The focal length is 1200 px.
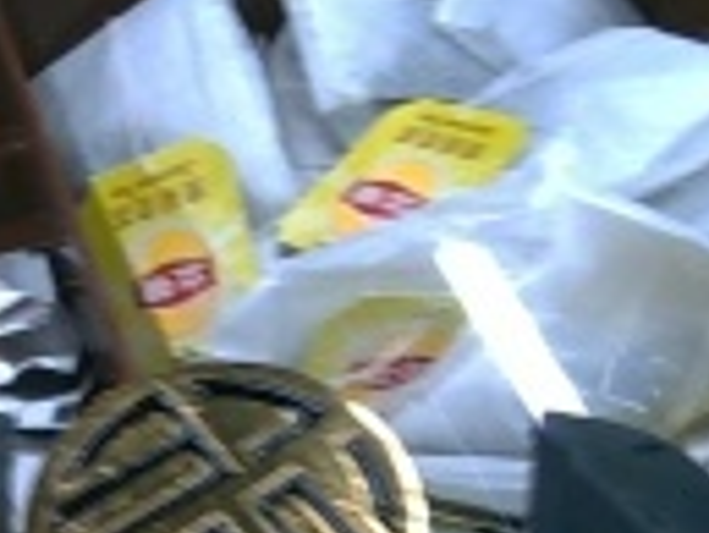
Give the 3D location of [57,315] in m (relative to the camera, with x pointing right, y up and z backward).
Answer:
(-0.043, -0.007, -0.170)

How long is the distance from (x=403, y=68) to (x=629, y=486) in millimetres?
115

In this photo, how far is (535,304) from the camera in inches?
6.09

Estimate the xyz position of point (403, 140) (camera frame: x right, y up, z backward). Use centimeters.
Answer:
(0.6, 1.8, -18.1)

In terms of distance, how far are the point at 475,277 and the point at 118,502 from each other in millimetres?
71

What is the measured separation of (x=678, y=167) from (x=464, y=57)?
0.042 meters

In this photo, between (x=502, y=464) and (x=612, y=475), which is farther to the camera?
(x=502, y=464)

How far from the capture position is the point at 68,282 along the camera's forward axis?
185 millimetres

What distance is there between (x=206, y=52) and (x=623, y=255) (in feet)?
0.236

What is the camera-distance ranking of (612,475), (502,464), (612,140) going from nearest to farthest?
(612,475) < (502,464) < (612,140)

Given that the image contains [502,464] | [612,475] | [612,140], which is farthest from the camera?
[612,140]

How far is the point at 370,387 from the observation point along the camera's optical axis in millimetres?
152

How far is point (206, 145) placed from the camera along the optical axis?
0.179m

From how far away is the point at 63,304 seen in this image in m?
0.173

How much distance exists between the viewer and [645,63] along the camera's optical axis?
0.178 metres

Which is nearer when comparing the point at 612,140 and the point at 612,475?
the point at 612,475

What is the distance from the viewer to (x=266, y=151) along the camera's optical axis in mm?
182

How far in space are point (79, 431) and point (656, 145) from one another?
10.2 cm

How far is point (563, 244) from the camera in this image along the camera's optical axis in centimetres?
15.5

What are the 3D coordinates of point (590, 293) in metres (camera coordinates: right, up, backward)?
(0.029, -0.004, -0.156)

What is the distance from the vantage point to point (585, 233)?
15.5 centimetres

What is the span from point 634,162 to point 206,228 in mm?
59
